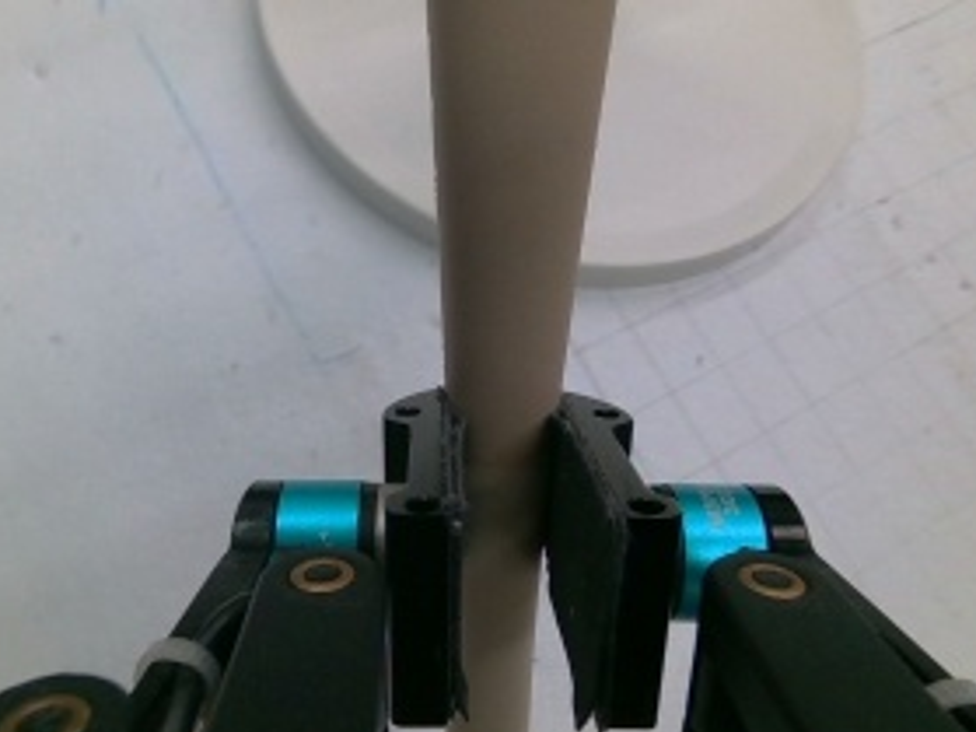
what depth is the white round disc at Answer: 24.6 cm
